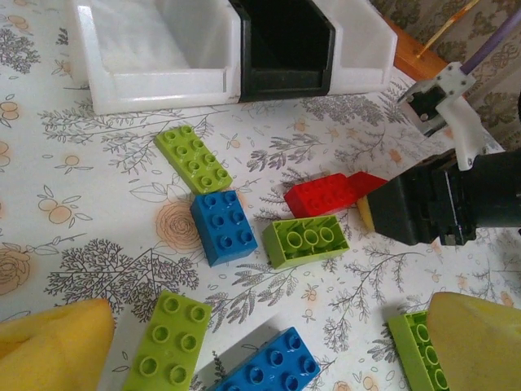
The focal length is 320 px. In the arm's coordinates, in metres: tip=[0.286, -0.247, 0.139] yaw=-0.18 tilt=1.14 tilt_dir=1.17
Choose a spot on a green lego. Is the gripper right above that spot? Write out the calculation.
Green lego: at (168, 341)
Where the gripper would land: (188, 364)
Error right in the picture ≈ -0.012 m
Error up in the picture ≈ 0.011 m
Picture right, in the arm's axes = (cos(yaw), sin(yaw)) = (cos(-0.18), sin(-0.18)) = (0.984, -0.179)
Picture up, in the arm's axes = (-sin(yaw), cos(yaw)) = (0.179, 0.984)
Move = error right × picture right + error up × picture up = -0.012 × (0.984, -0.179) + 0.011 × (0.179, 0.984) = (-0.010, 0.013) m
Target = tip + move = (0.286, -0.247) + (-0.010, 0.013) = (0.276, -0.234) m
Distance to move = √((-0.010)² + 0.013²) = 0.016 m
Lined up (within 0.02 m)? 0.016 < 0.02, so yes
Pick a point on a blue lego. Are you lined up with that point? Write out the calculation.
Blue lego: at (269, 366)
Where the gripper would land: (188, 364)
Error right in the picture ≈ 0.047 m
Error up in the picture ≈ 0.002 m
Picture right, in the arm's axes = (cos(yaw), sin(yaw)) = (cos(-0.18), sin(-0.18)) = (0.984, -0.179)
Picture up, in the arm's axes = (-sin(yaw), cos(yaw)) = (0.179, 0.984)
Move = error right × picture right + error up × picture up = 0.047 × (0.984, -0.179) + 0.002 × (0.179, 0.984) = (0.047, -0.006) m
Target = tip + move = (0.286, -0.247) + (0.047, -0.006) = (0.333, -0.253) m
Distance to move = √(0.047² + (-0.006)²) = 0.047 m
Lined up (within 0.02 m)? 0.047 ≥ 0.02, so no
